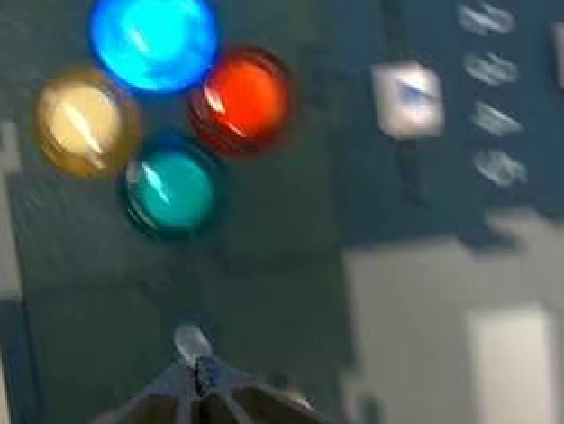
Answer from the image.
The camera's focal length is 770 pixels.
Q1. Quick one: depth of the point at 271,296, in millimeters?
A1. 238 mm

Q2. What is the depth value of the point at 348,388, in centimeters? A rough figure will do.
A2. 24 cm

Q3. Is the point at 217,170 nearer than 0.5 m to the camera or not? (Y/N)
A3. Y

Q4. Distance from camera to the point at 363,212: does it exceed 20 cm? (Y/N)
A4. Y

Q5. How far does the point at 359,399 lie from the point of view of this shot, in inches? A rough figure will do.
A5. 10 in

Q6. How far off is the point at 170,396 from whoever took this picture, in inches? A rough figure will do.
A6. 5 in

